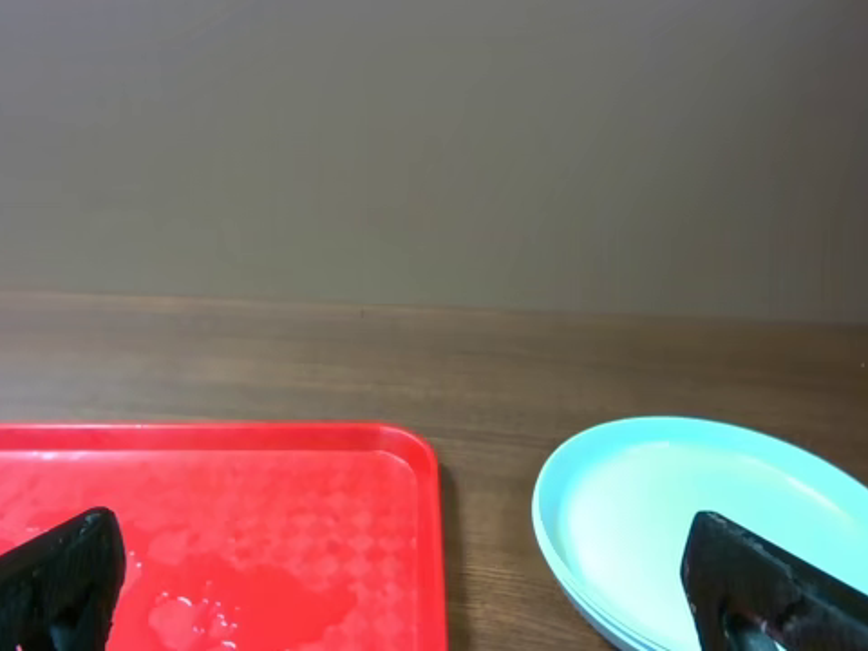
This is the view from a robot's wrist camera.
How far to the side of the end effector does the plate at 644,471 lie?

My estimate is 15.1 cm to the right.

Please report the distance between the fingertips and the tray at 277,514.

Something like 28.0 cm.

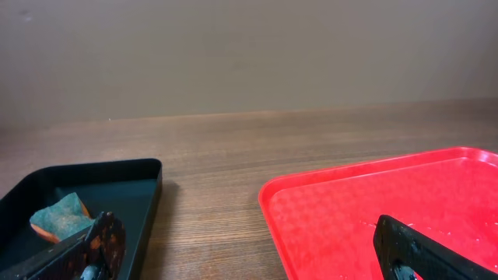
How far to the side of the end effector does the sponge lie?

My estimate is 22.3 cm to the left.

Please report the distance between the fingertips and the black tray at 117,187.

Something like 34.6 cm.

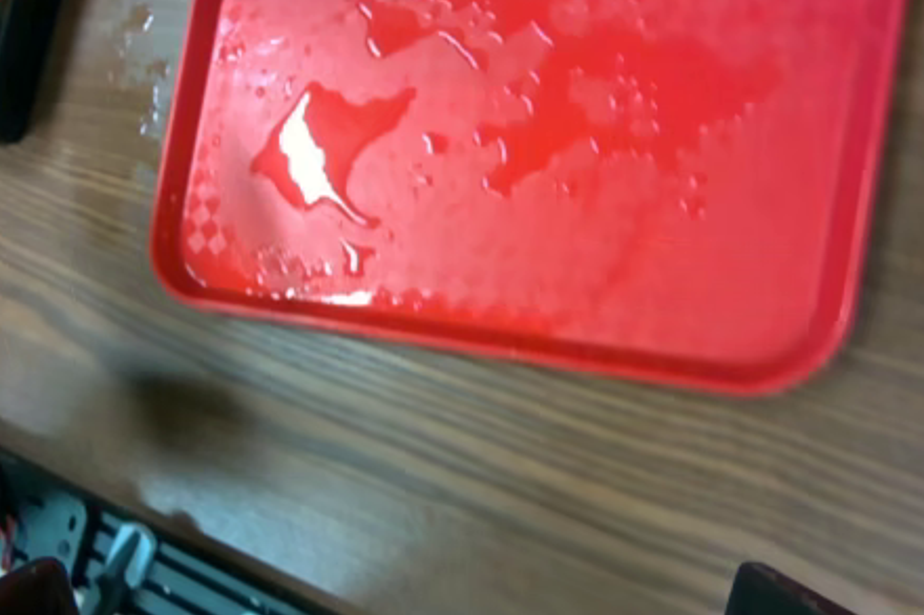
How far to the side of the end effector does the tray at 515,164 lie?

My estimate is 6.4 cm to the right.

